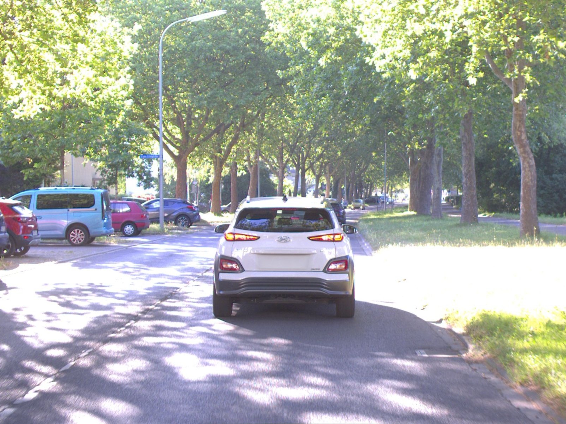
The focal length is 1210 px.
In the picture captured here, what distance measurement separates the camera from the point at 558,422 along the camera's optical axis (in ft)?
27.1

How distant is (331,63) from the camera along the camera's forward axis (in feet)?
143

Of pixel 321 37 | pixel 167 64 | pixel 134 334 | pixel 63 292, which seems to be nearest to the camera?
pixel 134 334

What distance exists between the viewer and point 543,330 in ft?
40.3

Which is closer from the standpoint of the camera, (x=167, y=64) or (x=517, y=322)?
(x=517, y=322)

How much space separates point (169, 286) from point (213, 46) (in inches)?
1638

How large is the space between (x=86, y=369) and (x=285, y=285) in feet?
12.9

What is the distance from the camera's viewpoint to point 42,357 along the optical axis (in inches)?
467

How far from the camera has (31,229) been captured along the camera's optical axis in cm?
3040

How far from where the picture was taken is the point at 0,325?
14840mm

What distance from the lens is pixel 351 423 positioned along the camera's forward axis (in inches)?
328

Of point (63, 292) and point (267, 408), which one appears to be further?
point (63, 292)

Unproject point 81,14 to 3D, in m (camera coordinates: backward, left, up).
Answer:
(-28.58, 4.74, 4.62)

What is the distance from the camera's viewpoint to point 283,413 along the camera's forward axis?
8.59 metres

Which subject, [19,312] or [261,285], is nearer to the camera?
[261,285]

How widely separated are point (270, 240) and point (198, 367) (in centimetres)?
364

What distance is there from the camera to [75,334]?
45.8 feet

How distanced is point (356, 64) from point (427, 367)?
38056 mm

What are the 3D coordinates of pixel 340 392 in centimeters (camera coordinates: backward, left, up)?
(-958, -45, -142)

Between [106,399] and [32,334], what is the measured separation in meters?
4.60

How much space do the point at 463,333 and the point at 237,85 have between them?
5441 cm

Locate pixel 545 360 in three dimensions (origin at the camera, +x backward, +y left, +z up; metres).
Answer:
(-10.29, -2.23, -1.25)

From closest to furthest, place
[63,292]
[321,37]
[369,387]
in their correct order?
1. [369,387]
2. [63,292]
3. [321,37]
